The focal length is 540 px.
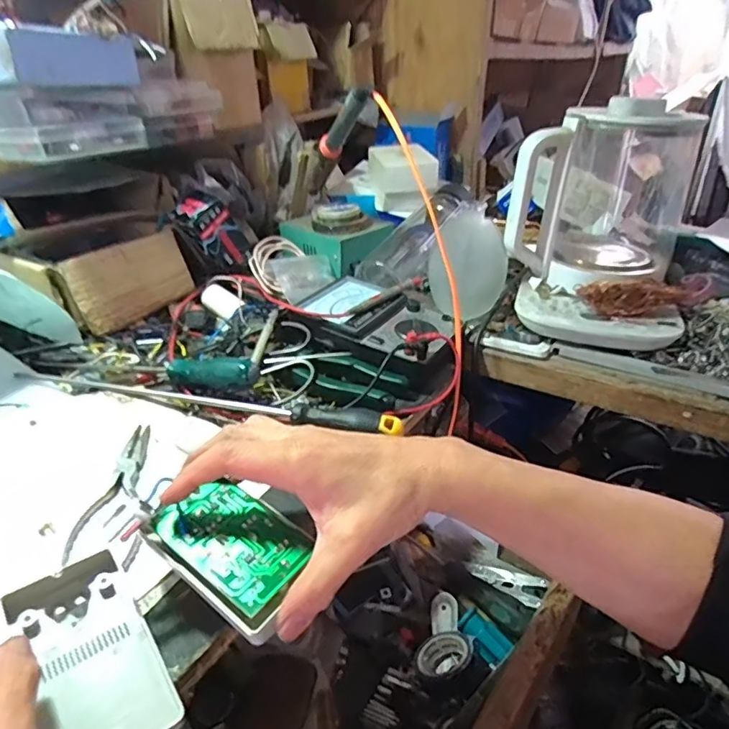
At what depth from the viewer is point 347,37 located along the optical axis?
36.45 inches

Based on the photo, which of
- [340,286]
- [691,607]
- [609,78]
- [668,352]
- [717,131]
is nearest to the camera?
[691,607]

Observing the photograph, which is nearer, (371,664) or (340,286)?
(371,664)

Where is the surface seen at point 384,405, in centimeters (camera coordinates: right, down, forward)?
(1.8, 3.8, 49.6)

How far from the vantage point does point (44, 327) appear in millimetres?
575

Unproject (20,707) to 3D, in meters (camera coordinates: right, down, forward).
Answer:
(-0.154, 0.153, 0.241)

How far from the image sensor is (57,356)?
1.925ft

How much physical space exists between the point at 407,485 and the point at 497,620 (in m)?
0.250

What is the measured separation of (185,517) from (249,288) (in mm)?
385

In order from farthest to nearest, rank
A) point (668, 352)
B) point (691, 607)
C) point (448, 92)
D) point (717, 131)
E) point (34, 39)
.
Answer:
point (717, 131)
point (448, 92)
point (668, 352)
point (34, 39)
point (691, 607)

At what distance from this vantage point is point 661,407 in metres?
0.514

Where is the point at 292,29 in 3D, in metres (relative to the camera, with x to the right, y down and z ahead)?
(-0.111, -0.516, 0.831)

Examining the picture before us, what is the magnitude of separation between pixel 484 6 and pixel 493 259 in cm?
57.0

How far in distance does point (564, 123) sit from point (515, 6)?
2.203ft

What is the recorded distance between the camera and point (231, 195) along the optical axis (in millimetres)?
743

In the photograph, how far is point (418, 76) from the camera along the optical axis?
102.0 cm

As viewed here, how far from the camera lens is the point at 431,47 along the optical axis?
0.988 meters

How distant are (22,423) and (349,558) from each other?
1.174 ft

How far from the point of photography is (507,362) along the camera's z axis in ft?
1.915

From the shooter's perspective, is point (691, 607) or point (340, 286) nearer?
point (691, 607)

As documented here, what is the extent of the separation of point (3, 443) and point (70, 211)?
1.413 feet

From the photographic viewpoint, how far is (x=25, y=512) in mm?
413

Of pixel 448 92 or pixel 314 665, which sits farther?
pixel 448 92
